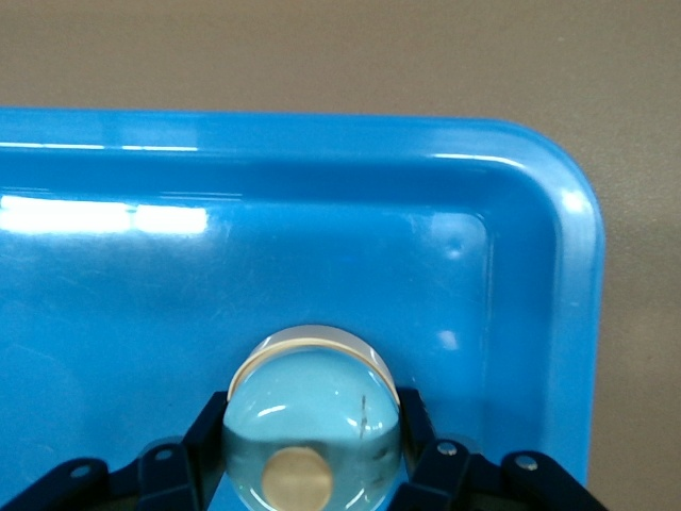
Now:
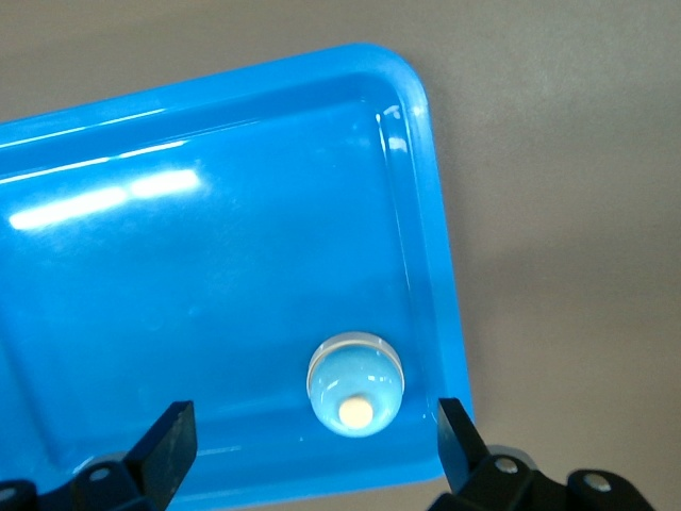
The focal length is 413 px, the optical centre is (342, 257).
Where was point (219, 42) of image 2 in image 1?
[273, 69]
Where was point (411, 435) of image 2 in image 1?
out of view
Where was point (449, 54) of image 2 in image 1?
[623, 173]
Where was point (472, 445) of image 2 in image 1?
on the gripper
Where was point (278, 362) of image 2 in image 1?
out of view
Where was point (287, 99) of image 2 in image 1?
[357, 178]
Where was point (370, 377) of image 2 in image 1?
moved
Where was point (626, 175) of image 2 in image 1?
out of view
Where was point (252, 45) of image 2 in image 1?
[322, 85]
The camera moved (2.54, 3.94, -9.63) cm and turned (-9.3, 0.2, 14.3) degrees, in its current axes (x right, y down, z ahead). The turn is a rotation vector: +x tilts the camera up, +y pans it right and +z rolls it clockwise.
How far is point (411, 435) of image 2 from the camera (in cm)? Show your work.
Same point in image 1: out of view, so can't triangulate
Estimated depth ≈ 27.7 cm
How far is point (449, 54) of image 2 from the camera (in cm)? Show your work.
Same point in image 1: (623, 173)
Lens distortion: small
With the camera's turn undone = (623, 173) rotated by (9.3, -0.2, -14.3) degrees = (599, 29)
Shift in x = 599 − 449 = 150 px
Pixels from centre = 599 − 342 = 257 px
Depth = (focal length × move right − pixels from centre × move ahead) / shift = (413 × 2.54 − 257 × (-9.63)) / 150 = (1049.02 − (-2474.91)) / 150 = 3523.93 / 150 = 23.5 cm
